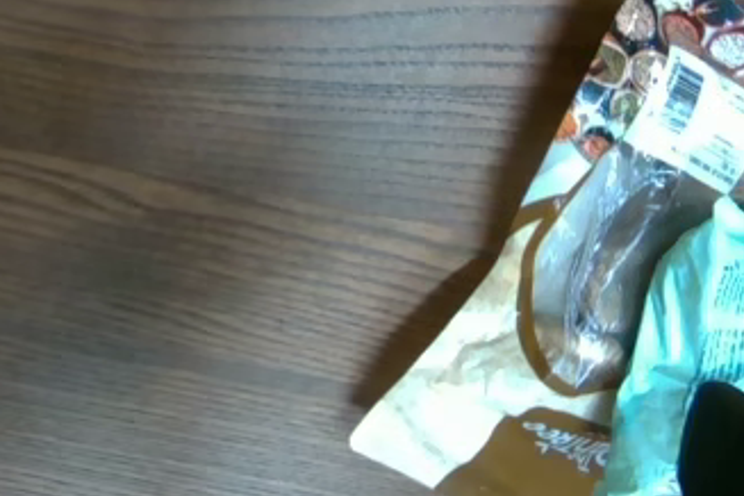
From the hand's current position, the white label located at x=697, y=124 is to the right.
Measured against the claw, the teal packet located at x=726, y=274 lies right.
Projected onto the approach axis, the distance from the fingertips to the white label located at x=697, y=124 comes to 177 millimetres.
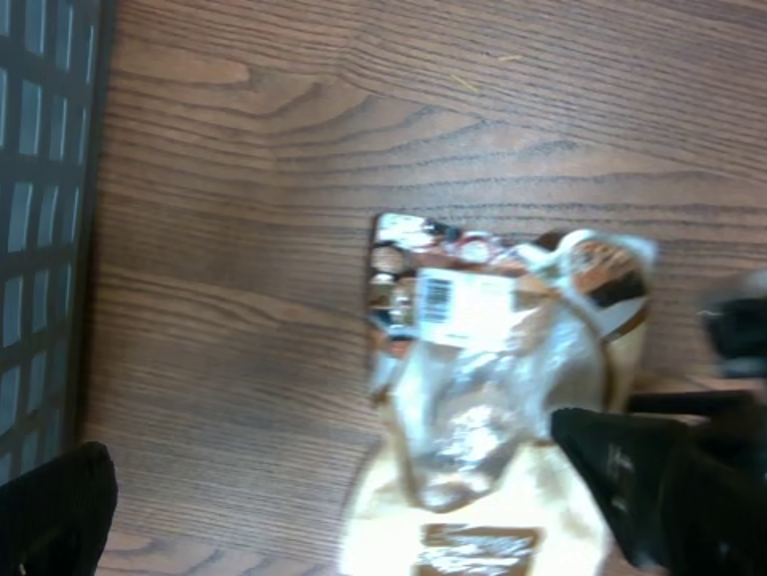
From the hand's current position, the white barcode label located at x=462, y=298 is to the right.
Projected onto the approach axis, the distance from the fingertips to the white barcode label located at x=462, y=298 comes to 190 millimetres.
